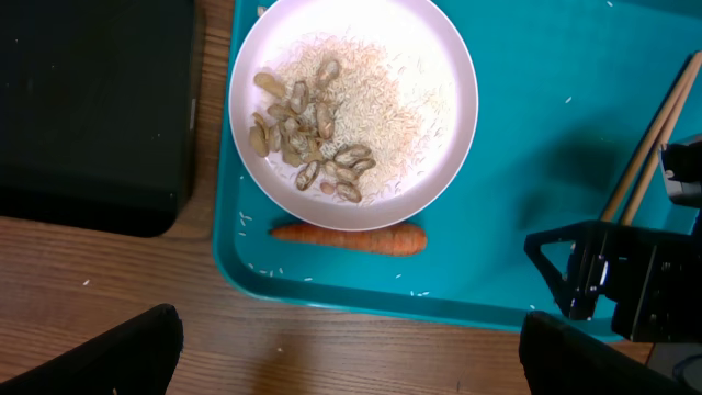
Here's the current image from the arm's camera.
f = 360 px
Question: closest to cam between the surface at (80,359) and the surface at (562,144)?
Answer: the surface at (80,359)

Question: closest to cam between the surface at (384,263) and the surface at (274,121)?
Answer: the surface at (274,121)

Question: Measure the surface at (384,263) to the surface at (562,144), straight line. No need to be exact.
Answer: 183 mm

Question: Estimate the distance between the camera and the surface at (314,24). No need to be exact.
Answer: 264 mm

